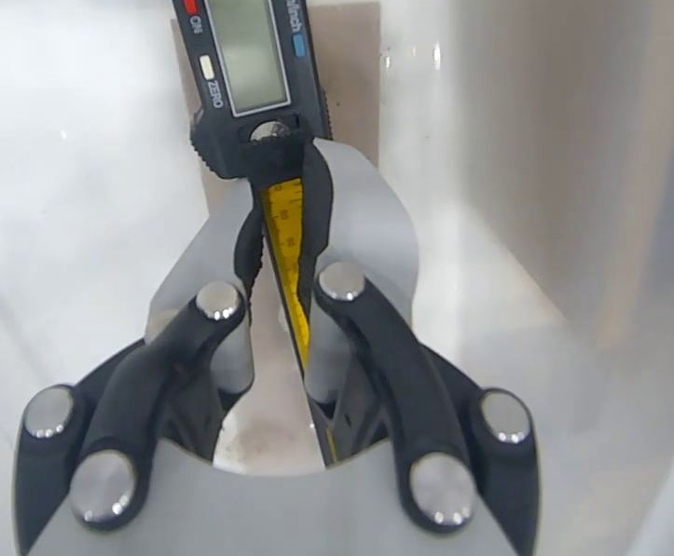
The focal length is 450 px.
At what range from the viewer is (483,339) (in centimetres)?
19.3

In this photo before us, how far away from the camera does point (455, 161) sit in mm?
146

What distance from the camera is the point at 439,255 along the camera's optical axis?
0.17m

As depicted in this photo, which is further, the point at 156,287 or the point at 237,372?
the point at 156,287

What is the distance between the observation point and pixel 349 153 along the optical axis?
0.349 ft

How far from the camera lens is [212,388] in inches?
3.52

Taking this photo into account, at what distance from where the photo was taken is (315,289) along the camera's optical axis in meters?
0.09

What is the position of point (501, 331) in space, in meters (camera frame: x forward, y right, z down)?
(0.182, 0.062, 0.019)

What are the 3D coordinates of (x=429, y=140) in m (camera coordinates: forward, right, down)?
(0.142, 0.030, -0.044)

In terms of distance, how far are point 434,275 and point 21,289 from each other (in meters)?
0.15

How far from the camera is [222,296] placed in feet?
0.28

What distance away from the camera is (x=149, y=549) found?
0.06 metres

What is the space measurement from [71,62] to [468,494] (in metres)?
0.14

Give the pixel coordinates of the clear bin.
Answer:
(619, 84)

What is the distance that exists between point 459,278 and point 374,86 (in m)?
0.08

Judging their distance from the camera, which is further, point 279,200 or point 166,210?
point 166,210

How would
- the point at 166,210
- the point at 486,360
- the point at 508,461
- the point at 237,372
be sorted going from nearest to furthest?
the point at 508,461, the point at 237,372, the point at 166,210, the point at 486,360

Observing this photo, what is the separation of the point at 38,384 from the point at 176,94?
0.14m
